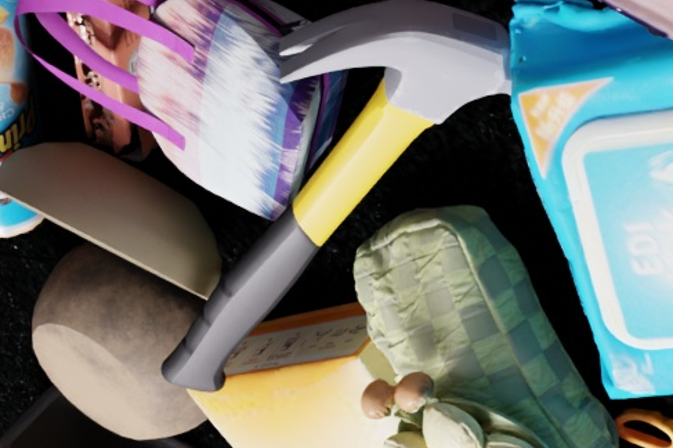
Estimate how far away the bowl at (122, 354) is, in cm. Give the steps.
Opposite edges: (118, 257), (119, 435)
Physical size ≈ 13.3 cm
Size in the image = √((119 - 118)² + (435 - 257)²) = 178 px
Focal length ≈ 1270 px
Distance = focal length · physical size / size in the image = 1270 · 13.3 / 178 = 94.9 cm
